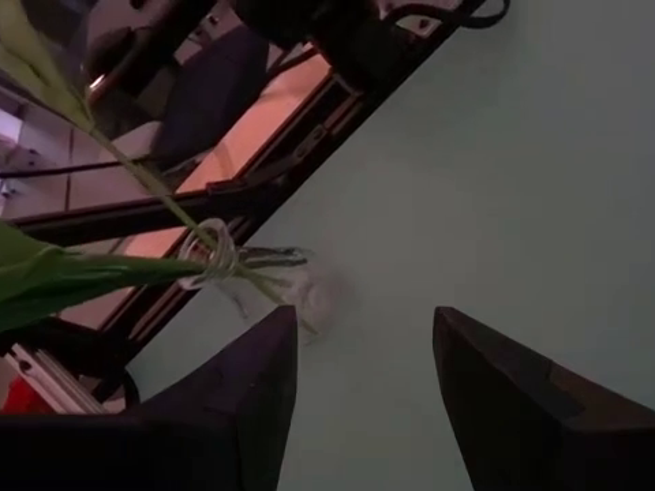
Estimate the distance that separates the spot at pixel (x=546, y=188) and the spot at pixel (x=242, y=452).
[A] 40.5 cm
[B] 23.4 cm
[B] 23.4 cm
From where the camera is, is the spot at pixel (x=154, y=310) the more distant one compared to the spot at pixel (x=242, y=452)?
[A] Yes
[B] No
[A] Yes
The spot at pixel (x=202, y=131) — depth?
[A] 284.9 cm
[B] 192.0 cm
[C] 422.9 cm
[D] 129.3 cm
[D] 129.3 cm
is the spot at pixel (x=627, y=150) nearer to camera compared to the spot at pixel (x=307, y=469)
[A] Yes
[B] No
[A] Yes
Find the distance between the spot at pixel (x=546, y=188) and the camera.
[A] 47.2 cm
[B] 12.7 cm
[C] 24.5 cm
[C] 24.5 cm
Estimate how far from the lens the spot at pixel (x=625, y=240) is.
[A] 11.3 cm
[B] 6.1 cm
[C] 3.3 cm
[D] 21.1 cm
[D] 21.1 cm
